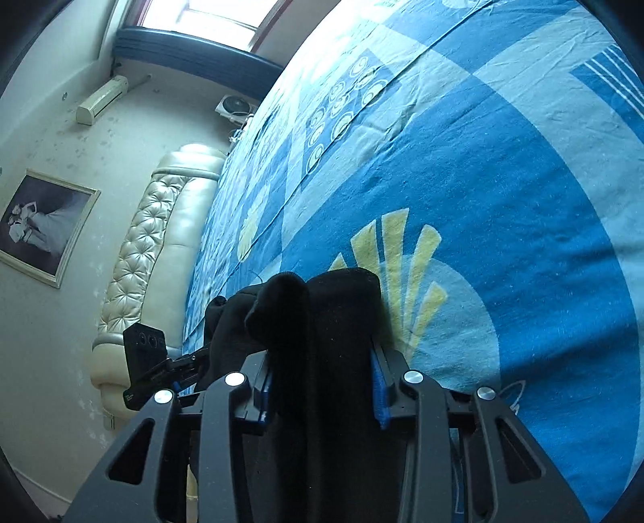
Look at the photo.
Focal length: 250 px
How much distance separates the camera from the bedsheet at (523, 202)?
6.5 centimeters
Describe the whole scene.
A gripper holds dark fabric in front of a bed covered in a blue and white patterned sheet with pale yellow details. The bed has a shiny, cream-coloured tufted headboard. Behind it is a pale wall with a framed picture, and a window is visible at the top.
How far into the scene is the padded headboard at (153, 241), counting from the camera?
125.1 centimeters
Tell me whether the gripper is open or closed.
Partly open, around dark fabric
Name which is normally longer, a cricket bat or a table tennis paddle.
A cricket bat
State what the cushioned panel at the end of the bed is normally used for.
It is a headboard, used to support and cushion someone sitting up in bed.
